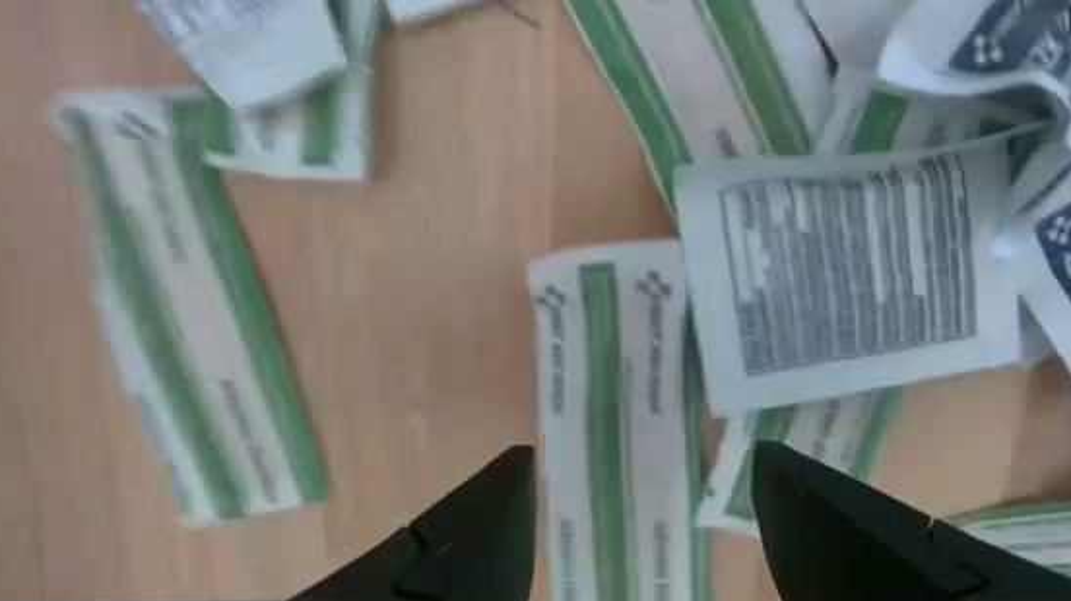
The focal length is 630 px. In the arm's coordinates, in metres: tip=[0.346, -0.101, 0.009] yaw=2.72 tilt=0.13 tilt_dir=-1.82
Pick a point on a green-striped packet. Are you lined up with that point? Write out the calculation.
Green-striped packet: pixel (198, 351)
Going straight down, the gripper lands at: (634, 432)
Gap right in the image ≈ -0.088 m
Gap up in the image ≈ 0.016 m
Image right, in the arm's axes = (cos(yaw), sin(yaw)) = (cos(2.72), sin(2.72)) = (-0.912, 0.409)
Image up, in the arm's axes = (-sin(yaw), cos(yaw)) = (-0.409, -0.912)
Move = gap right * image right + gap up * image up = -0.088 * (-0.912, 0.409) + 0.016 * (-0.409, -0.912) = (0.074, -0.051) m
Goal = tip + move = (0.346, -0.101) + (0.074, -0.051) = (0.420, -0.152) m
Distance to move = sqrt(0.074^2 + (-0.051)^2) = 0.090 m
Lined up (within 0.02 m)? 0.090 >= 0.02, so no
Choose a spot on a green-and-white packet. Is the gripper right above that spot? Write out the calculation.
Green-and-white packet: pixel (301, 138)
Going straight down, the gripper lands at: (634, 432)
Gap right in the image ≈ -0.059 m
Gap up in the image ≈ 0.057 m
Image right, in the arm's axes = (cos(yaw), sin(yaw)) = (cos(2.72), sin(2.72)) = (-0.912, 0.409)
Image up, in the arm's axes = (-sin(yaw), cos(yaw)) = (-0.409, -0.912)
Move = gap right * image right + gap up * image up = -0.059 * (-0.912, 0.409) + 0.057 * (-0.409, -0.912) = (0.030, -0.076) m
Goal = tip + move = (0.346, -0.101) + (0.030, -0.076) = (0.376, -0.177) m
Distance to move = sqrt(0.030^2 + (-0.076)^2) = 0.082 m
Lined up (within 0.02 m)? 0.082 >= 0.02, so no
